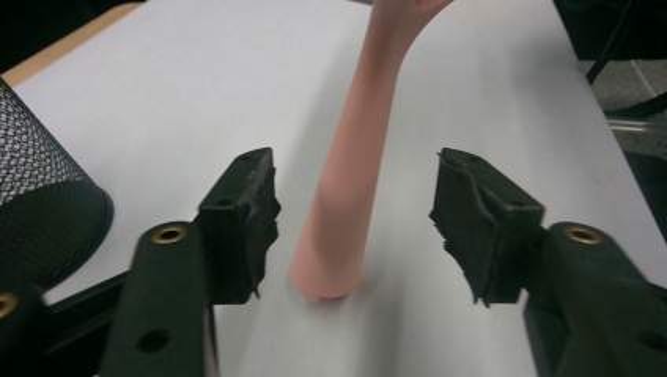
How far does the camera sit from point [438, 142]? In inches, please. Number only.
8.5
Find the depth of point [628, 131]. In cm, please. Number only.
102.0
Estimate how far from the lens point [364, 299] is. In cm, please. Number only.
15.0
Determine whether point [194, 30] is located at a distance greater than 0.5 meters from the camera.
no
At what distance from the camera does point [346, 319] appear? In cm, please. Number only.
14.5
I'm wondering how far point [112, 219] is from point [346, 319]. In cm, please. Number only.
14.9
